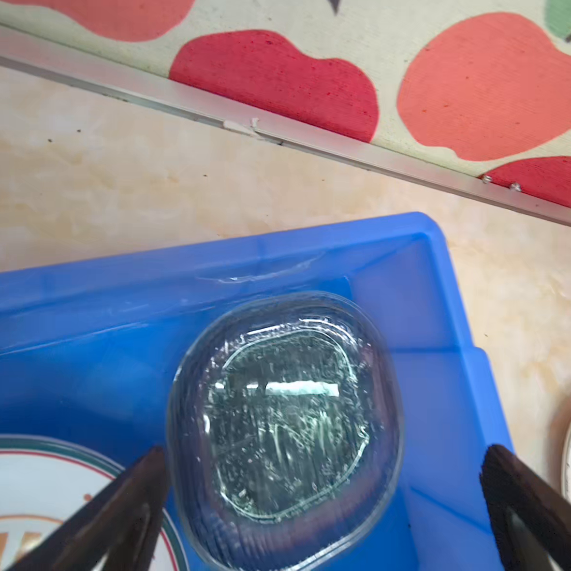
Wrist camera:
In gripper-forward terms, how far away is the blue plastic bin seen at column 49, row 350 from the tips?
Looks like 3.2 inches.
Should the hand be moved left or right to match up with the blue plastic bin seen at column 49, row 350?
Looks like left.
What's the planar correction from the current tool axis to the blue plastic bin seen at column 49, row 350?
It's 5.9 inches to the left and 1.0 inches down in the gripper's frame.
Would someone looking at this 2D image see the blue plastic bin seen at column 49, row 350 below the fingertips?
No.
